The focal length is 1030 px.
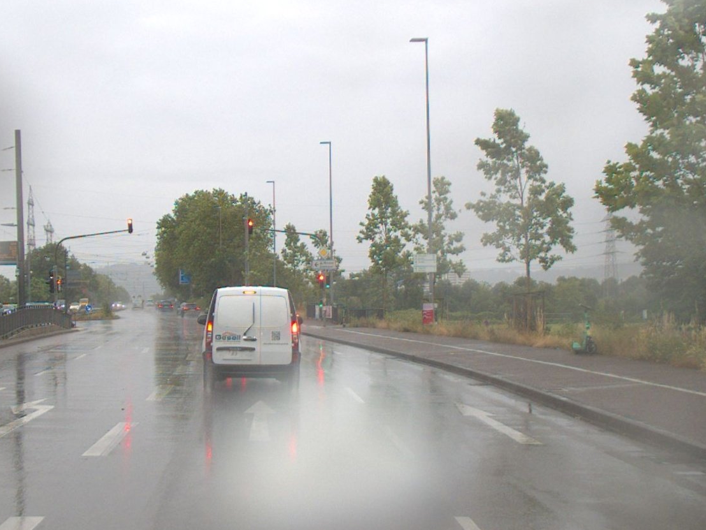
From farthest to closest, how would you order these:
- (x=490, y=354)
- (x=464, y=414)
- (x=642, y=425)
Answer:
(x=490, y=354) → (x=464, y=414) → (x=642, y=425)

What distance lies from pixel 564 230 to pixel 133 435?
85.3ft

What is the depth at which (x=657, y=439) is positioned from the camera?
11.9 m

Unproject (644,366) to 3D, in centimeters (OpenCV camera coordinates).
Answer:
(583, 195, 2117)

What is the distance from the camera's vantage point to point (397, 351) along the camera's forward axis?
31.6 m

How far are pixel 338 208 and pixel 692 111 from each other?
43.9 m

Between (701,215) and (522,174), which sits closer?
(701,215)

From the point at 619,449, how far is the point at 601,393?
521cm

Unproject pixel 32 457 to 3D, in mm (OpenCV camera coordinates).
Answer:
(-3056, 1746, 9560)

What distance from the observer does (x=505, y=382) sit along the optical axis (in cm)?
1991

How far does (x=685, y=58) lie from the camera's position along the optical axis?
914 inches

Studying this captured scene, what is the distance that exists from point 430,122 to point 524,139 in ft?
30.4

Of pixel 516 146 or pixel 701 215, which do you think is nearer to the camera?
pixel 701 215

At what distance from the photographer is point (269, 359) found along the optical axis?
17549 millimetres

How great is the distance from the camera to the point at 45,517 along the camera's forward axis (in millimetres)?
7007

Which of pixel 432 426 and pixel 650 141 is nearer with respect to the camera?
pixel 650 141

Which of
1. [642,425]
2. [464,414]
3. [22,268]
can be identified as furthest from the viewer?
[22,268]

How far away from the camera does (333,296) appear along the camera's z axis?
73.2 meters

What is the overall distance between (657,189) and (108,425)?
14061 mm

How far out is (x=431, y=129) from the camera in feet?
148

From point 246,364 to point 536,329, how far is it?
67.0 ft

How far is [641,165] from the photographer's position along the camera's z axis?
23.9 meters

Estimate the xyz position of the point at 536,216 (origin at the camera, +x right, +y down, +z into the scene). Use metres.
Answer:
(6.17, -1.55, 35.36)
